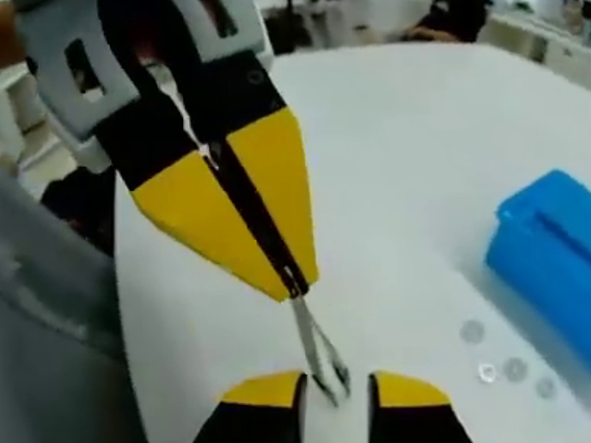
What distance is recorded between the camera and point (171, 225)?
74 millimetres

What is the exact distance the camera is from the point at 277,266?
87 millimetres

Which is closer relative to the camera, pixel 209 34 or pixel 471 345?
pixel 209 34

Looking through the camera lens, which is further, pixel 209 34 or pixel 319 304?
pixel 319 304

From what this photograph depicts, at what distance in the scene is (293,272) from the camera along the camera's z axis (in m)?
0.09

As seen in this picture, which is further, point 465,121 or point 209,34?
point 465,121

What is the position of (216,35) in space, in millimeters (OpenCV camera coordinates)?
(-25, -54, 83)

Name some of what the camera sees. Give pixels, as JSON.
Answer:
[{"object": "blue container", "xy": [585, 272]}, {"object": "thin metal tweezers", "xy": [312, 355]}]

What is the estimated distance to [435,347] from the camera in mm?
188

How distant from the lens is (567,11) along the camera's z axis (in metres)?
2.70

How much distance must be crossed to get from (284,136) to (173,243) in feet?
0.72

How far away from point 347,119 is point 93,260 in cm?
35.2

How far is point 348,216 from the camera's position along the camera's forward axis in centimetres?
28.4

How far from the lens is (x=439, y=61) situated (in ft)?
2.13

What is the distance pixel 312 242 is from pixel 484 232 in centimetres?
23.6

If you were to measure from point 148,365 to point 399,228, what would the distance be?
227 mm

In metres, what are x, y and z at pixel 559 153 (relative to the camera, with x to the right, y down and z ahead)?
(0.385, -0.099, 0.351)

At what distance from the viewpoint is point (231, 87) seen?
8.4 centimetres
